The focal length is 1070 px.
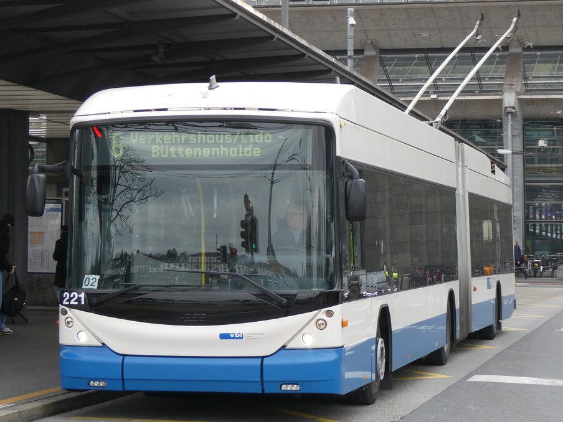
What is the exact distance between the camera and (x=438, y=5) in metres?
43.4

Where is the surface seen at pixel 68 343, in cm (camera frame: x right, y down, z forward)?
(-178, 112, 897)

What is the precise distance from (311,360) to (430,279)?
15.5 feet

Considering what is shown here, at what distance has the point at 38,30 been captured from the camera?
15024 millimetres

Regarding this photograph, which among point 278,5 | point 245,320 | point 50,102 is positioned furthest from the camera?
point 278,5

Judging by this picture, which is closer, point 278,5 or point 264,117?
point 264,117

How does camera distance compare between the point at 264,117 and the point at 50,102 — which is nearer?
the point at 264,117

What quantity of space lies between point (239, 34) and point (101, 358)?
7803mm

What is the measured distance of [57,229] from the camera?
68.9 ft

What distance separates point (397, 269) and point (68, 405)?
12.1 feet

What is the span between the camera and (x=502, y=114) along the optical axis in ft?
160

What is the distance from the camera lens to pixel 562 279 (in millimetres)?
50371

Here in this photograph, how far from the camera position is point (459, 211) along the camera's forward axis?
50.9 feet

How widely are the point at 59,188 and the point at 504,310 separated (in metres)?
10.3

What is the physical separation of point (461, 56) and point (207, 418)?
3951cm

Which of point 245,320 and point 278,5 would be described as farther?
point 278,5

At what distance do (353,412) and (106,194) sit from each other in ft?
9.81

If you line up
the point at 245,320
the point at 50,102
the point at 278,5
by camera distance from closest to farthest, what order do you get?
1. the point at 245,320
2. the point at 50,102
3. the point at 278,5

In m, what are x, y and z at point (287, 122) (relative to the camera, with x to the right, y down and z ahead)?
(0.05, -0.74, 9.00)

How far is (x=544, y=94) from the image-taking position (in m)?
47.7

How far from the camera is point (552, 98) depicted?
4781cm

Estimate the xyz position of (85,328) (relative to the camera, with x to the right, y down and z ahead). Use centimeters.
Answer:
(-163, 98, 890)

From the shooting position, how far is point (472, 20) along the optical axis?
44.0 m
